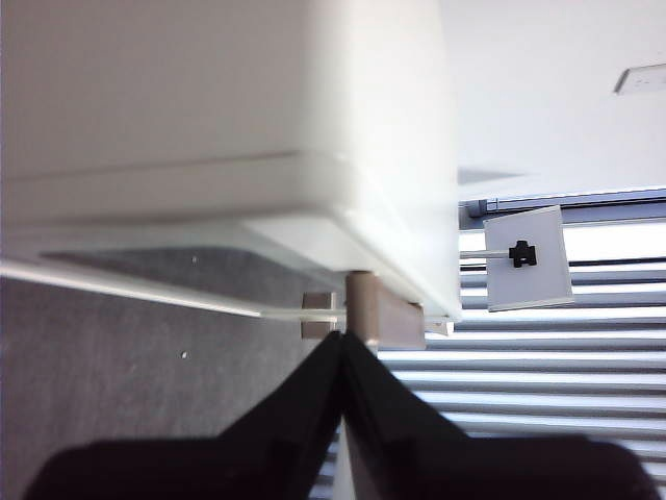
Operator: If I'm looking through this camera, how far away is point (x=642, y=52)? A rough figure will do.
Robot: 74 cm
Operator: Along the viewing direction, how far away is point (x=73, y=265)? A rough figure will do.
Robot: 19 cm
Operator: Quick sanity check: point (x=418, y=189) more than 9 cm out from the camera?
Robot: yes
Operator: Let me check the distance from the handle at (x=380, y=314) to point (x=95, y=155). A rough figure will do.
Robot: 11 cm
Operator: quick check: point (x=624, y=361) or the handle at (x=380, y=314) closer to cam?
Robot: the handle at (x=380, y=314)
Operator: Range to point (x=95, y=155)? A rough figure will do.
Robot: 11 cm
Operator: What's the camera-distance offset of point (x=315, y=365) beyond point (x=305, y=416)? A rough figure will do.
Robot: 2 cm
